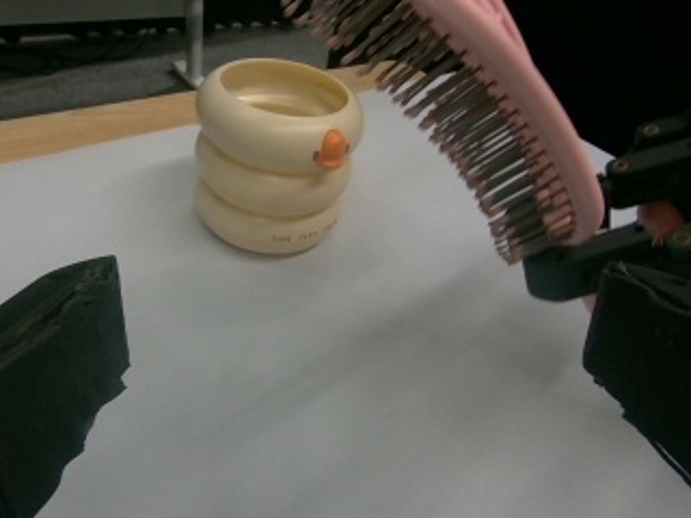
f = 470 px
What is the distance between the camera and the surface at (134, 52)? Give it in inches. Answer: 74
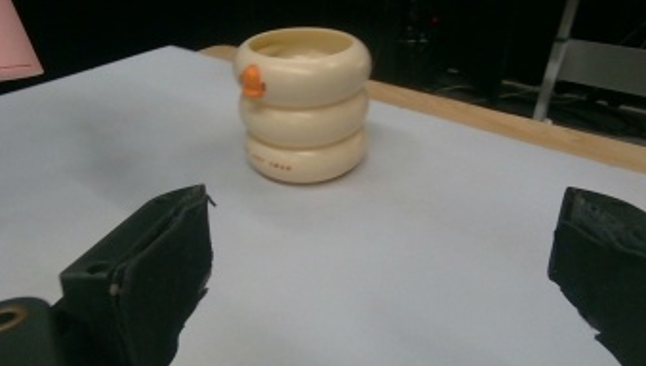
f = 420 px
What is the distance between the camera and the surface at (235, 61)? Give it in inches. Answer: 12
